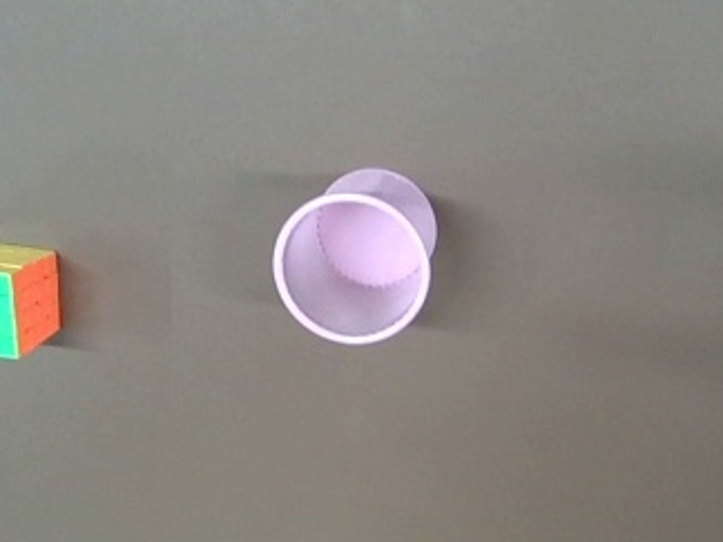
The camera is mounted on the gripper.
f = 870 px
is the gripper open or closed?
can't tell, the gripper isn't in view
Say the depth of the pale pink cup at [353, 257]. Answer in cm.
roughly 59.3 centimetres
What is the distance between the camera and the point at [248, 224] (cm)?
roughly 61.2 centimetres
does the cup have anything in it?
no, the cup looks empty.
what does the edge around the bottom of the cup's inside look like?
it has a jagged, toothed edge running around it.
